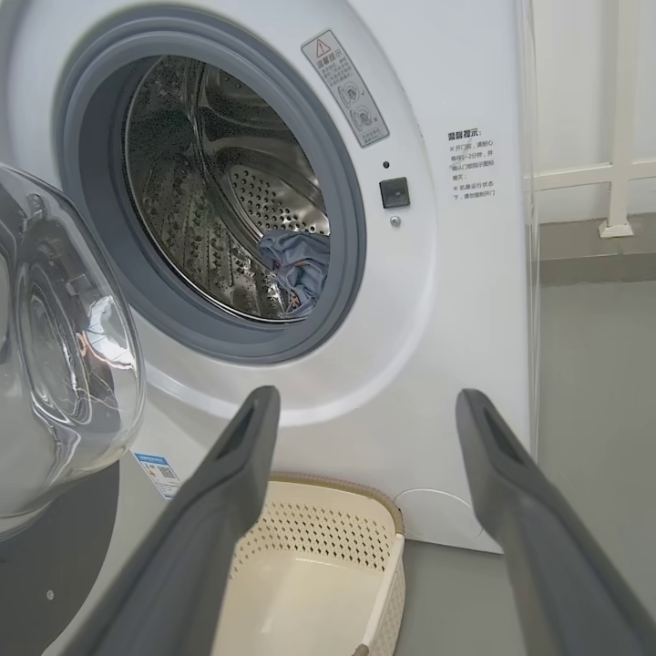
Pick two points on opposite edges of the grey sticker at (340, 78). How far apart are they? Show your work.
True size ≈ 8.1 cm
Opposite edges: (315, 37), (379, 141)
Size in pixels = √((379 − 315)² + (141 − 37)²) = 122 px
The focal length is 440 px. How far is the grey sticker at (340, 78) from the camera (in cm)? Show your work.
Depth = focal length × true size / size in pixels = 440 × 8.1 / 122 = 29.2 cm
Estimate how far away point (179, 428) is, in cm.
57.8
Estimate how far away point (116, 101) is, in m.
0.412
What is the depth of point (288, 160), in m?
0.648
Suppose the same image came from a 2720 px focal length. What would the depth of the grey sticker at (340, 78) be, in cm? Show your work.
Depth = focal length × true size / size in pixels = 2720 × 8.1 / 122 = 180.6 cm
